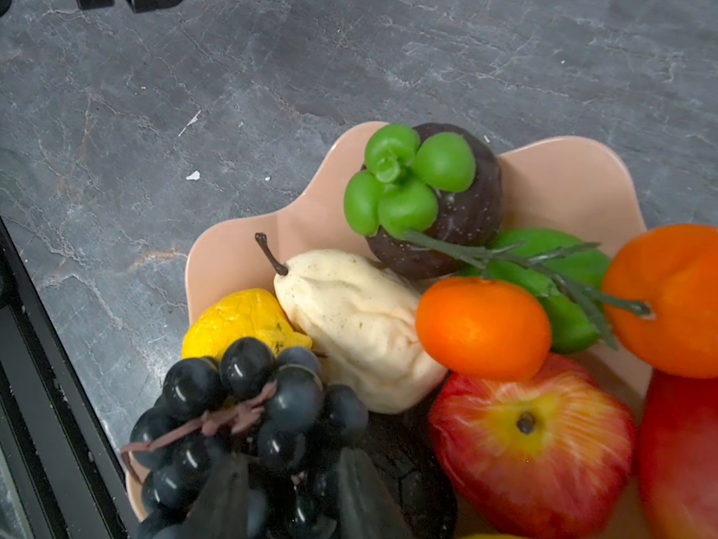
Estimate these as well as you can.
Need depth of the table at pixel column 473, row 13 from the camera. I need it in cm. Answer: 29 cm
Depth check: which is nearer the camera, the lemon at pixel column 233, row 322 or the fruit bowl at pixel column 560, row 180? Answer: The lemon
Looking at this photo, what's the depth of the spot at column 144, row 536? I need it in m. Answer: 0.11 m
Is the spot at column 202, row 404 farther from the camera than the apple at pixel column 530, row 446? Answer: No
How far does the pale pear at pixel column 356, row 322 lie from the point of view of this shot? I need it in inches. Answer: 6 in
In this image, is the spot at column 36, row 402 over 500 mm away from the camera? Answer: No
